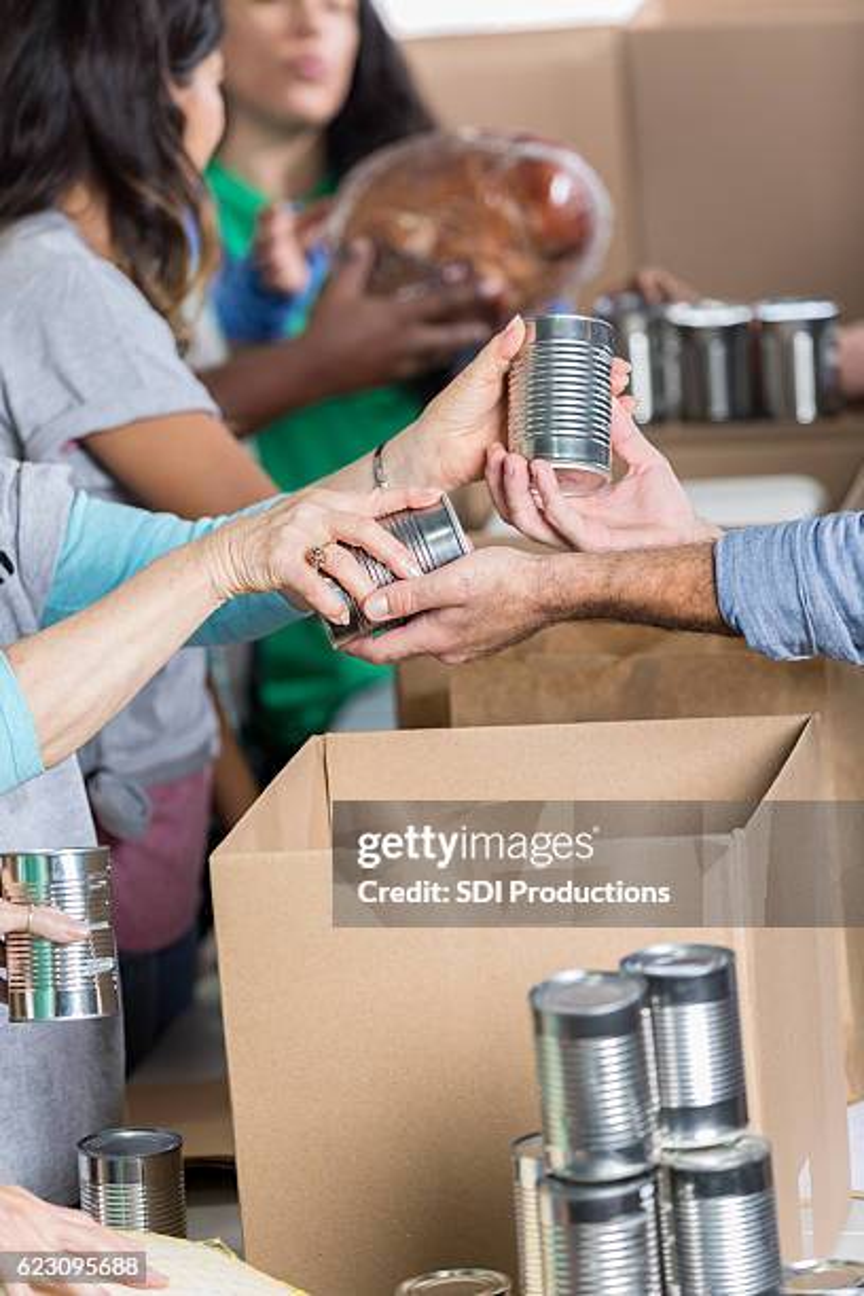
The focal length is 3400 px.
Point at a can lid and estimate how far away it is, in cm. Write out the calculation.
Pixel: (458, 1284)
Opposite edges: (397, 1288), (509, 1282)
Size in pixels = sqrt((509 - 397)^2 + (1288 - 1282)^2) = 112 px
Actual size: about 7.2 cm
Depth = focal length * actual size / size in pixels = 3400 * 7.2 / 112 = 218.6 cm
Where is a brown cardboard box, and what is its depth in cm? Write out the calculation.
Pixel: (450, 1004)
Opposite edges: (240, 1112), (818, 788)
Size in pixels = sqrt((818 - 240)^2 + (1112 - 788)^2) = 663 px
Actual size: about 43.9 cm
Depth = focal length * actual size / size in pixels = 3400 * 43.9 / 663 = 225.1 cm
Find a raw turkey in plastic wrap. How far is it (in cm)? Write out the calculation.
Pixel: (479, 214)
Opposite edges: (335, 204), (610, 227)
Size in pixels = sqrt((610 - 335)^2 + (227 - 204)^2) = 276 px
Actual size: about 33.4 cm
Depth = focal length * actual size / size in pixels = 3400 * 33.4 / 276 = 411.4 cm
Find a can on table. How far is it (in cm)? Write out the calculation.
Pixel: (596, 1074)
Opposite edges: (585, 973), (604, 1180)
Size in pixels = sqrt((604 - 585)^2 + (1180 - 973)^2) = 208 px
Actual size: about 12.1 cm
Depth = focal length * actual size / size in pixels = 3400 * 12.1 / 208 = 197.8 cm
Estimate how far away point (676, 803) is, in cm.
250.1
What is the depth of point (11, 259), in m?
3.141
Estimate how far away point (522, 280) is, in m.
4.135
